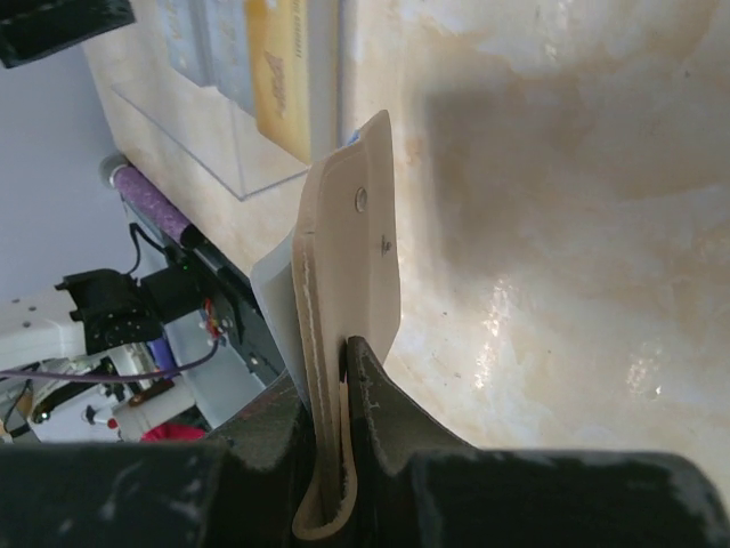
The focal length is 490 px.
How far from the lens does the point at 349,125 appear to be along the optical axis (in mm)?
254

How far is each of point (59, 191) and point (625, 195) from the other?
80.7 cm

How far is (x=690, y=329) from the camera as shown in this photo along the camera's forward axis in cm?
16.0

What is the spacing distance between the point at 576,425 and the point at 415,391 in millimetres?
115

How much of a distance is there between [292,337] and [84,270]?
2.816ft

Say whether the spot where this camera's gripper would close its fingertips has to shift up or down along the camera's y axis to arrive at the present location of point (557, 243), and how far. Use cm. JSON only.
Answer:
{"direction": "up", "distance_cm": 3.3}

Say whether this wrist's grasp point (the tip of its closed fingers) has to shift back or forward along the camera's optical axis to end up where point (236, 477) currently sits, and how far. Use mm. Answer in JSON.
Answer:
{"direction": "back", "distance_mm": 115}

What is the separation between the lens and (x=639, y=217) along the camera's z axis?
15.8 centimetres

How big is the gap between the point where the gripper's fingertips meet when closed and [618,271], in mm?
100

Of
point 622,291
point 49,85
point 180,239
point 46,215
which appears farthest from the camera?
point 46,215

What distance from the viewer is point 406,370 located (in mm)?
313

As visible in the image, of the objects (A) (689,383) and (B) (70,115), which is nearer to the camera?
(A) (689,383)

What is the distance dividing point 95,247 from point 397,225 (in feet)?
2.406

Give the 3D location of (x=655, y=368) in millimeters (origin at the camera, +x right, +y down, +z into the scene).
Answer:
(102, 33, 175)

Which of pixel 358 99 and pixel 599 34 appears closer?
pixel 599 34

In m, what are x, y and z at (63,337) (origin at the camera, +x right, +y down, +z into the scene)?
(-0.302, 0.063, 0.482)

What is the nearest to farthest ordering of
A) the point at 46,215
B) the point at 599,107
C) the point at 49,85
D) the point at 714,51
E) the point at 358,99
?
the point at 714,51 < the point at 599,107 < the point at 358,99 < the point at 49,85 < the point at 46,215

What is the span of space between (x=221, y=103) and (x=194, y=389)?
0.802 meters

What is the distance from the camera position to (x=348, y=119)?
0.827 ft

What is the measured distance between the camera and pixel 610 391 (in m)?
0.195

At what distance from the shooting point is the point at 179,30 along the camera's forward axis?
32.9 centimetres

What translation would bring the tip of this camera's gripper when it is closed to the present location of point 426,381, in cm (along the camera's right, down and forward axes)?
(4.5, 4.4, 15.2)

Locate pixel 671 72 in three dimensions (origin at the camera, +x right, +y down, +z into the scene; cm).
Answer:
(8.3, -5.4, 13.4)

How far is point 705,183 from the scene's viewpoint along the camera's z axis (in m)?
0.139

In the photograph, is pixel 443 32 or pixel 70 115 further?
pixel 70 115

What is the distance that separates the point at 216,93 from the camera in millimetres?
361
